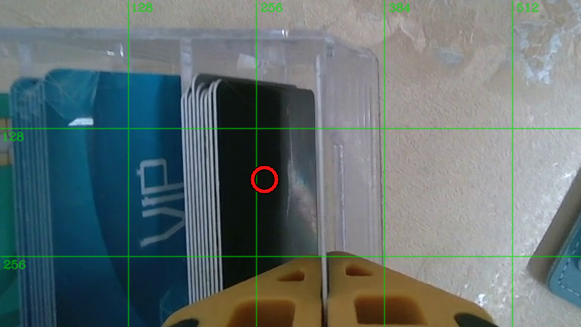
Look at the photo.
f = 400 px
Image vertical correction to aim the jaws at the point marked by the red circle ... Up
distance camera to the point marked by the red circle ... 10 cm
